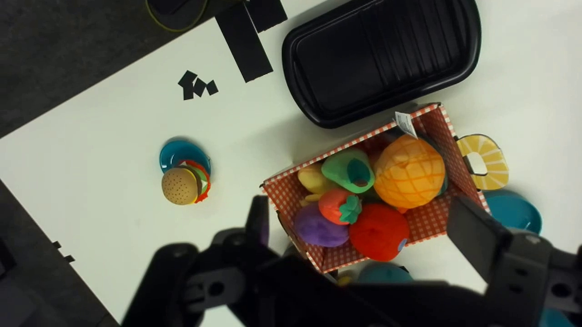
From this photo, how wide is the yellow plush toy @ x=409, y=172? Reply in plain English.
Just about 9.0 cm.

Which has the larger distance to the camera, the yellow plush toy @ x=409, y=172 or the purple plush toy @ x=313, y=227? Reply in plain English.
The purple plush toy is more distant.

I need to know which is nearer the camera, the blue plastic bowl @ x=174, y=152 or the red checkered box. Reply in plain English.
The closer one is the red checkered box.

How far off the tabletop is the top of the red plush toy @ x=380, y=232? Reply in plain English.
It reaches 14.3 cm.

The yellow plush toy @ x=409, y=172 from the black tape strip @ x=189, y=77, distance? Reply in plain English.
I get 37.6 cm.

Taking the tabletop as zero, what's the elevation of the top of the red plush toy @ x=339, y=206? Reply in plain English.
It reaches 13.9 cm.

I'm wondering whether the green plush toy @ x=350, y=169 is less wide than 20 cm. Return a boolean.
true

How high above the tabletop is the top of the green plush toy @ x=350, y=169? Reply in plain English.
It reaches 14.3 cm.

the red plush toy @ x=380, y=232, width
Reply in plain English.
7.3 cm, roughly.

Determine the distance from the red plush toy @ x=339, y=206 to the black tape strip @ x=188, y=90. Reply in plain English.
Looks like 32.0 cm.

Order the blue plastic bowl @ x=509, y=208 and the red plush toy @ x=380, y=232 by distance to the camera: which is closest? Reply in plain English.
Going with the red plush toy.

